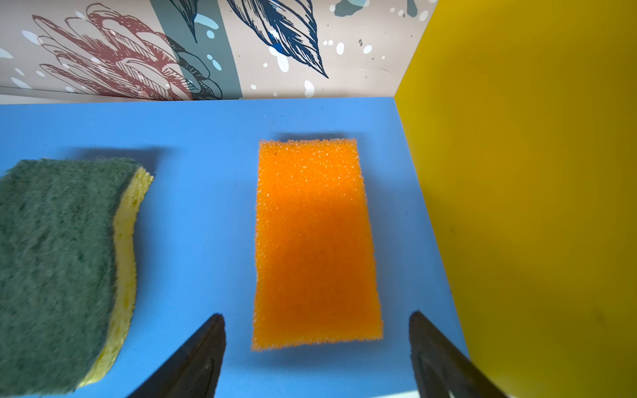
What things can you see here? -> Two sponges, a blue surface, a yellow panel, patterned material and dark gripper fingertips.
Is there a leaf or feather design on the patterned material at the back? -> Yes, there is.
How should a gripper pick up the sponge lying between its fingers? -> Close the fingers gently on its two long sides, since it will probably squash easily, and lift straight up.
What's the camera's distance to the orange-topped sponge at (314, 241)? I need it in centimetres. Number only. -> 12.8
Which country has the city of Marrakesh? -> Morocco
